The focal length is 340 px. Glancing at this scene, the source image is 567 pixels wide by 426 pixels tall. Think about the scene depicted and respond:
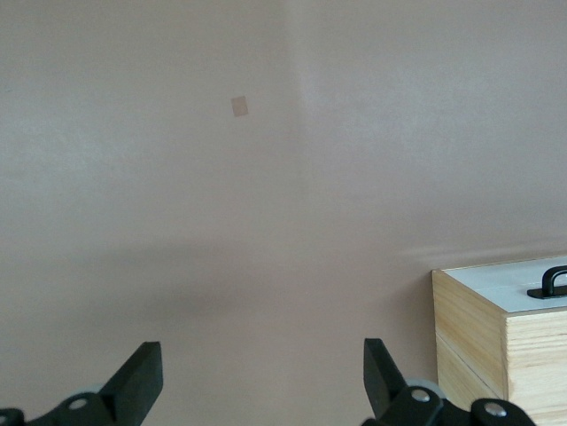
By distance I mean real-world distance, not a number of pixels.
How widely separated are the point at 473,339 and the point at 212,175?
18.26 inches

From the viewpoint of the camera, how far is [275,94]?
0.556 metres

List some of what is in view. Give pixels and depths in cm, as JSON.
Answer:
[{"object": "cabinet", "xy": [469, 337], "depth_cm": 48.7}, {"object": "handle", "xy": [553, 281], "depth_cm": 43.2}]

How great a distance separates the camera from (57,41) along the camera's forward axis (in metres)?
0.541

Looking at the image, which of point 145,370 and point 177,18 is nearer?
point 145,370

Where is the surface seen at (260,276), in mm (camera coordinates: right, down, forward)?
(-44, 103, 595)

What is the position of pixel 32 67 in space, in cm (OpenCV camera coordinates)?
(-40.7, -24.0, 54.6)

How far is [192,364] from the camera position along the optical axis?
2.015 feet

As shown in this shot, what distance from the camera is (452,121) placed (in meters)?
0.565

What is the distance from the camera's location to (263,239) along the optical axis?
587 mm

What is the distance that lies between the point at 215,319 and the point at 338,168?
1.107ft

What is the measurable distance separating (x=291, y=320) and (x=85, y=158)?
44.5 centimetres

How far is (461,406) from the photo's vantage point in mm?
539

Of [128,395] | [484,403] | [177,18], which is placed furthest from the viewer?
[177,18]

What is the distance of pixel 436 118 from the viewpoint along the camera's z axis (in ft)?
1.850

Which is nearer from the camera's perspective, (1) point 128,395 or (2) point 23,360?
(1) point 128,395

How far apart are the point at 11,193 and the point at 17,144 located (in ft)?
0.269

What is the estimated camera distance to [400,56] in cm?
55.1
